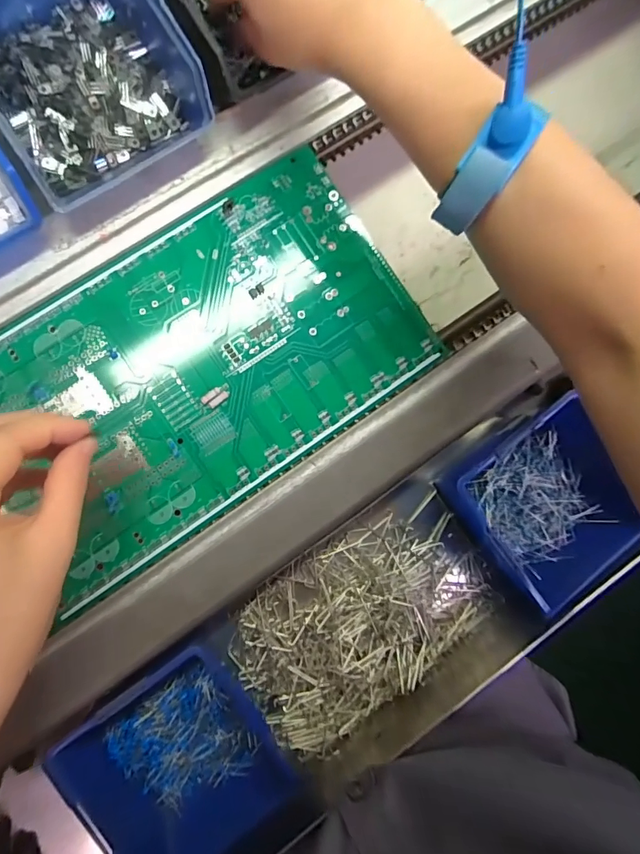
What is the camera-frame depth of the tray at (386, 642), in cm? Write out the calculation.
Edges: (274, 736), (491, 563)
Actual size parallel to the image plane ≈ 22.1 cm
Apparent size = √((491 - 274)² + (736 - 563)²) = 278 px
Focal length ≈ 430 px
Distance = focal length · actual size / apparent size = 430 · 22.1 / 278 = 34.2 cm
